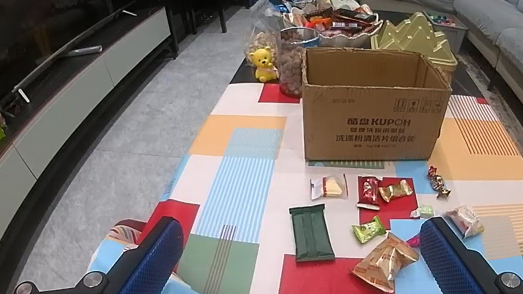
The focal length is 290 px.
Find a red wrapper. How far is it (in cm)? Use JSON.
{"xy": [366, 183], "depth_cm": 44.8}
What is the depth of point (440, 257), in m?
0.09
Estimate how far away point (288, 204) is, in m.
0.44
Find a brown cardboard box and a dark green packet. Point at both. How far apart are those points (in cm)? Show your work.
Brown cardboard box: pixel (368, 105), depth: about 42.2 cm
Dark green packet: pixel (308, 221), depth: about 40.8 cm
Offset across the image: about 19.3 cm
Depth offset = 42.2 - 40.8 = 1.4 cm
Straight-line distance = sqrt(offset across the image^2 + depth offset^2) = sqrt(19.3^2 + 1.4^2) = 19.4 cm
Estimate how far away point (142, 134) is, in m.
1.23
